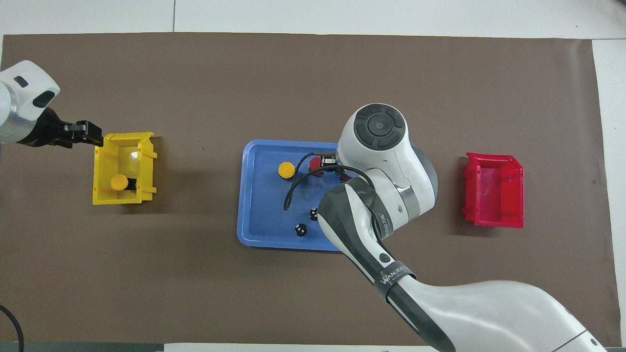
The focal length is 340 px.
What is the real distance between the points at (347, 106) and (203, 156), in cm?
39.7
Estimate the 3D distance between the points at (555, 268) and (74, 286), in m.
1.182
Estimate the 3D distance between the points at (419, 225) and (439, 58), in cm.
44.2
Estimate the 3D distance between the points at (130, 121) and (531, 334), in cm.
92.8
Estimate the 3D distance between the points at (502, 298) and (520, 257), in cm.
58.7
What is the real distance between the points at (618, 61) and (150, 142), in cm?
123.3
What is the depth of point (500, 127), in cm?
87.7
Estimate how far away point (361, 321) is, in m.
0.816
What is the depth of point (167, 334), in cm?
80.9
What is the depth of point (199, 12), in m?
0.910
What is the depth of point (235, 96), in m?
0.885
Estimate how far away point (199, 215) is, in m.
0.847
